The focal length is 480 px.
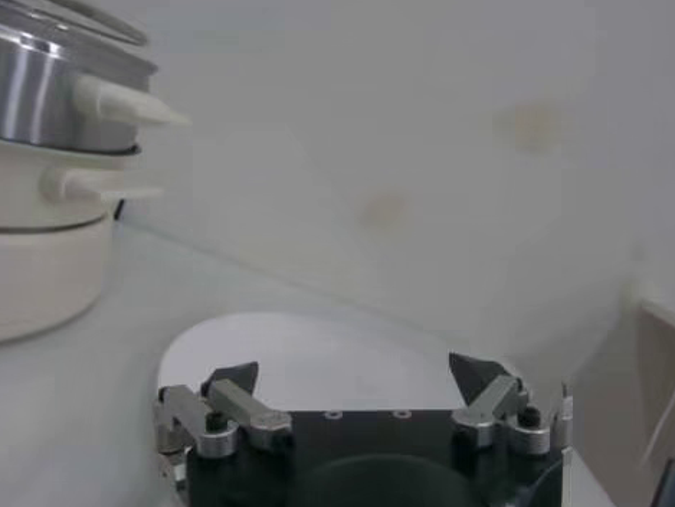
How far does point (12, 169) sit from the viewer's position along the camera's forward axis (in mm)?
284

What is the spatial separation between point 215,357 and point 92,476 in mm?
142

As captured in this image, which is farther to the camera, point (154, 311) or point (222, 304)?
point (222, 304)

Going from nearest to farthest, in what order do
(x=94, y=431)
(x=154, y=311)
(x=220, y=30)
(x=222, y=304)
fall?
(x=94, y=431) → (x=154, y=311) → (x=222, y=304) → (x=220, y=30)

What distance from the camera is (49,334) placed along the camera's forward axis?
0.370 meters

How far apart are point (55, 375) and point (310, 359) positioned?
219 millimetres

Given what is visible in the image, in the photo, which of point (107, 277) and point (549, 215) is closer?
point (107, 277)

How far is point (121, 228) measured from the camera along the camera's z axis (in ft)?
2.168

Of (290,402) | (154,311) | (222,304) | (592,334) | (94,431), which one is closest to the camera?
(94,431)

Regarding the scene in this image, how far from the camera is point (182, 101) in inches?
25.65

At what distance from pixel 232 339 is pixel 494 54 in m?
0.496

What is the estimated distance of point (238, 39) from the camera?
0.633 m

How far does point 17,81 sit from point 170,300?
0.275 m

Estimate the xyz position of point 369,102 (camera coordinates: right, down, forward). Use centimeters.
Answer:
(4.2, -20.3, 64.3)

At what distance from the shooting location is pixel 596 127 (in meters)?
0.642

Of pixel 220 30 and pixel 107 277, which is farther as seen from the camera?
pixel 220 30

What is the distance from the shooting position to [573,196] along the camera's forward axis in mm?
661

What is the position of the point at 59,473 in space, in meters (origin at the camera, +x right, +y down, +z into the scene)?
(-0.151, 0.119, 0.253)

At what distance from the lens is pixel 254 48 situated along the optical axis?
2.082 ft

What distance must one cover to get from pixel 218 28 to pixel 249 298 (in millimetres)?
364

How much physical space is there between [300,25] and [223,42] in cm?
10.5

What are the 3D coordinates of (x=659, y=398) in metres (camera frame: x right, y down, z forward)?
(0.476, 0.214, 0.695)

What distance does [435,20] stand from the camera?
620 mm
